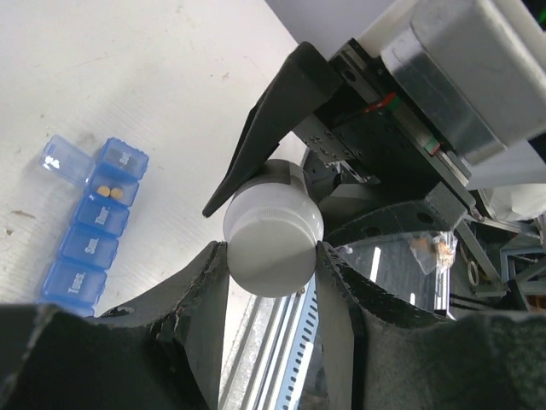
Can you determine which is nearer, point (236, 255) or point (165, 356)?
point (165, 356)

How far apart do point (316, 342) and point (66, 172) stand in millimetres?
367

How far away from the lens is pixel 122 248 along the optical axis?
0.303 m

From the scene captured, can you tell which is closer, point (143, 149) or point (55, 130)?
point (55, 130)

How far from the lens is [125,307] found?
7.5cm

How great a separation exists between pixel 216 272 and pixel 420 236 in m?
0.773

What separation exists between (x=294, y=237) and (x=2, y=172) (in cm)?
24.7

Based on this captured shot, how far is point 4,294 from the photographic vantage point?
23.8cm

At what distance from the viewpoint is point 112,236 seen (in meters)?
0.277

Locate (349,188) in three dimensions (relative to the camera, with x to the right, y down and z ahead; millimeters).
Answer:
(47, -12, 207)

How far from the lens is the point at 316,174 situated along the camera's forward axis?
1.717ft

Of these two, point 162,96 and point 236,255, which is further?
point 162,96

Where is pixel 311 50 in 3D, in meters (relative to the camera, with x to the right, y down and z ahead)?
(0.014, -0.057, 0.121)

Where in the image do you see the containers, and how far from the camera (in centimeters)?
(95, 231), 26.9 centimeters

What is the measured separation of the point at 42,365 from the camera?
34mm

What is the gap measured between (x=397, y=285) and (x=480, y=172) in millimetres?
350

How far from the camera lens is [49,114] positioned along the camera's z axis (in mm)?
284

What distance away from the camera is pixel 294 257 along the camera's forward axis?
14.0 centimetres
